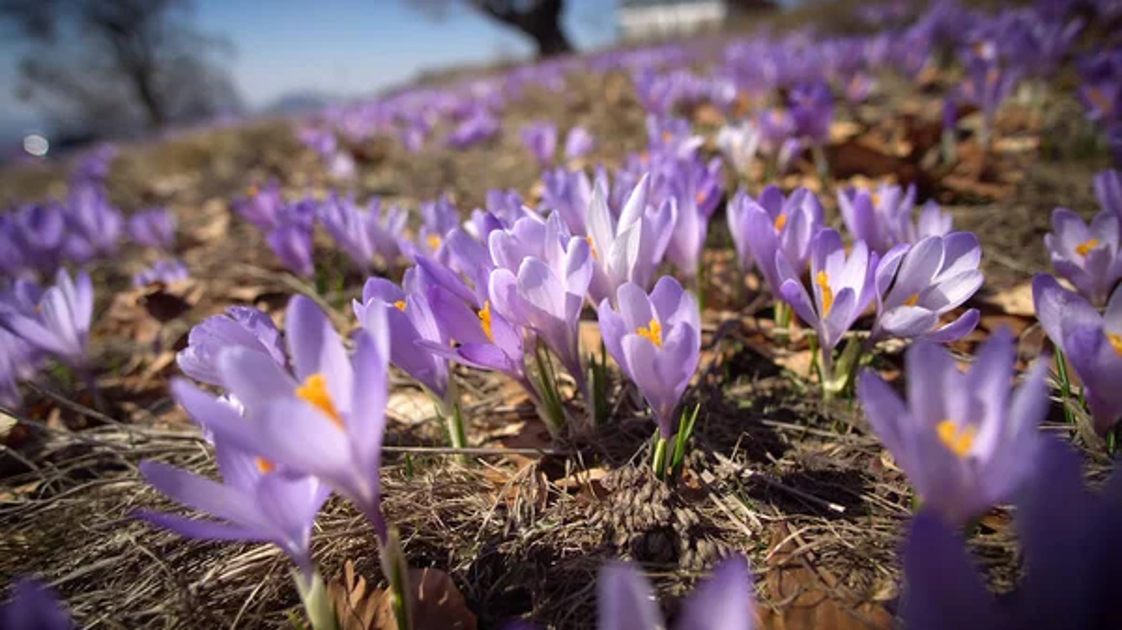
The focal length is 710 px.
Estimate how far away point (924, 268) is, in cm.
20.9
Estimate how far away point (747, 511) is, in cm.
20.3
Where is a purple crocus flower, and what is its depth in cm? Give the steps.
Location: (315, 404)
Edge pixels: (288, 303), (388, 539)
Apparent size = sqrt((388 - 288)^2 + (539 - 303)^2) = 256 px
Physical size ≈ 5.5 cm
Distance = focal length * physical size / apparent size = 710 * 5.5 / 256 = 15.3 cm
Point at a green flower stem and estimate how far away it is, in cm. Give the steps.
Location: (548, 393)
Edge pixels: (539, 344), (558, 436)
Apparent size = sqrt((558 - 539)^2 + (436 - 344)^2) = 94 px
Physical size ≈ 3.0 cm
Distance = focal length * physical size / apparent size = 710 * 3.0 / 94 = 22.7 cm
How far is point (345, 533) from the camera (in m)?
0.20
